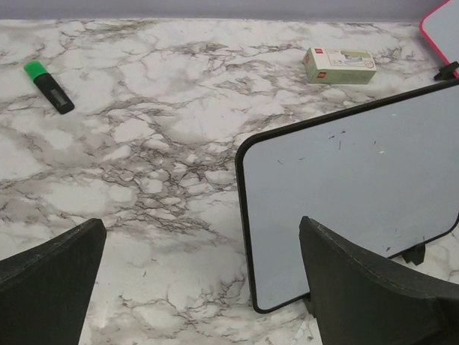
**A puck slides from the small box at [334, 65] horizontally toward the right border of the image. Will it go over the image's central vertical line?**
No.

**If only the right half of the picture were blacked out, would the small box at [334, 65] be mostly blacked out too?**
Yes.

